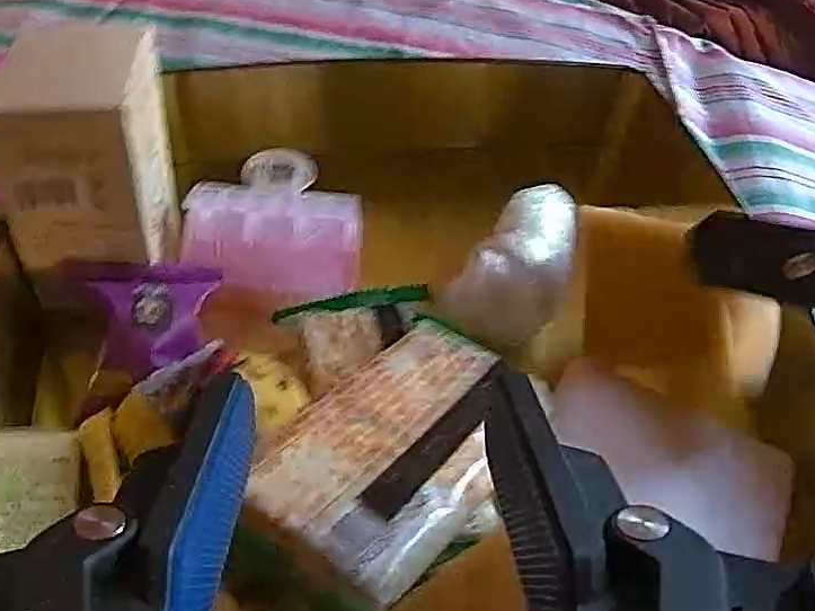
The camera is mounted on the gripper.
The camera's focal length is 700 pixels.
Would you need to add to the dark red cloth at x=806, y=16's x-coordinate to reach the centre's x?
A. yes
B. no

B

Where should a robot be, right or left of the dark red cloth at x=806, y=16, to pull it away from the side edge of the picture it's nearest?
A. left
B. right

A

